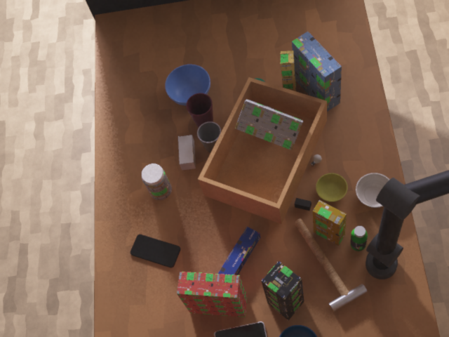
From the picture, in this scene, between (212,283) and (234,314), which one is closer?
(212,283)

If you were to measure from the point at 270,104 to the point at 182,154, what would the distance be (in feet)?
1.093

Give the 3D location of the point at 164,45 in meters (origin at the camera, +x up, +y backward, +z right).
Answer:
(0.431, -2.399, -0.211)

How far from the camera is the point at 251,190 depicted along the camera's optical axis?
6.902ft

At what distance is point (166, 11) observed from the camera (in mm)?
2466

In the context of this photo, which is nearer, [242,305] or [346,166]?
[242,305]

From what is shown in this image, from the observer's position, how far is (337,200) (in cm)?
202.8

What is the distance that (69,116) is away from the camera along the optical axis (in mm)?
3323

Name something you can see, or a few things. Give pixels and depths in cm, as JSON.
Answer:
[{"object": "block", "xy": [186, 152], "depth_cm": 214.6}, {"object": "box", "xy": [329, 222], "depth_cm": 187.6}]

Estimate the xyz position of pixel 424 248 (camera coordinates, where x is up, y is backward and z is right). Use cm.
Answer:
(-32.7, -280.1, 82.0)

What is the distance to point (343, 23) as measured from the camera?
234.0cm

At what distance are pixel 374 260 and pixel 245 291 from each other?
1.211 feet

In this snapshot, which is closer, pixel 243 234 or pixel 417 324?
pixel 417 324

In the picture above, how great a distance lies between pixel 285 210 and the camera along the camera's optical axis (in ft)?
6.691

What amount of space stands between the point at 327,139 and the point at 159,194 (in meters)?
0.556

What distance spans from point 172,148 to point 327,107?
51.3cm

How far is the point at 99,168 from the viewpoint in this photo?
221.4 cm

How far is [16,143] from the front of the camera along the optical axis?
3.293 m
